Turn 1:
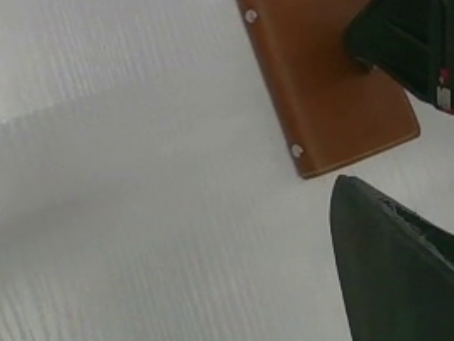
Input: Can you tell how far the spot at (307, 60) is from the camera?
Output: It's about 341 mm away.
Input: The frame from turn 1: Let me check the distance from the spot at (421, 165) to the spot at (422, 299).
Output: About 303 mm apart.
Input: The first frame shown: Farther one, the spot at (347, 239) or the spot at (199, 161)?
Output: Probably the spot at (199, 161).
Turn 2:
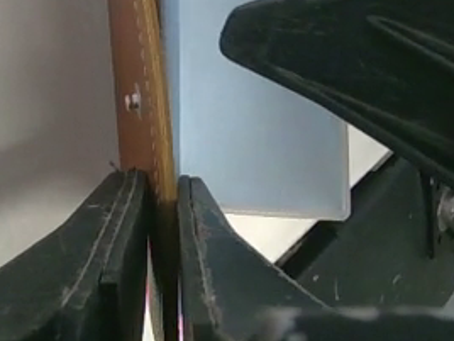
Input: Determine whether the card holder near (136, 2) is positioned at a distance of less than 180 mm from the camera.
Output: Yes
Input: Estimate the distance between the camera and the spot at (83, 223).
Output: Depth: 110 mm.
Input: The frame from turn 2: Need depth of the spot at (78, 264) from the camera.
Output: Around 92 mm.
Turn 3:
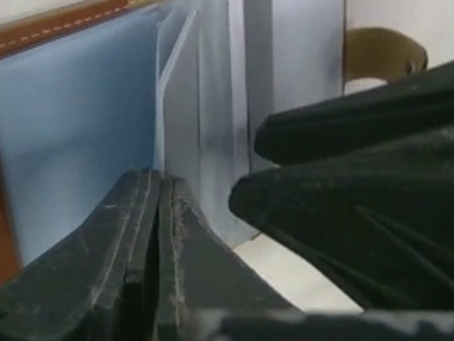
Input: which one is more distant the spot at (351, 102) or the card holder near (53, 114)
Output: The spot at (351, 102) lies farther out.
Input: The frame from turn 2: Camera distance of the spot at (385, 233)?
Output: Depth: 382 mm.
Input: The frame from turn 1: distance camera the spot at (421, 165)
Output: 386 mm.
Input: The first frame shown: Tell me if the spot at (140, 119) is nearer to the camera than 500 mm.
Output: Yes
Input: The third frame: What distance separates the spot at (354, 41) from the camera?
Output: About 250 mm from the camera.
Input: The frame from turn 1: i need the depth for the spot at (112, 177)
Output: Roughly 314 mm.
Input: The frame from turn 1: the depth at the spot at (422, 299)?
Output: Roughly 96 mm.
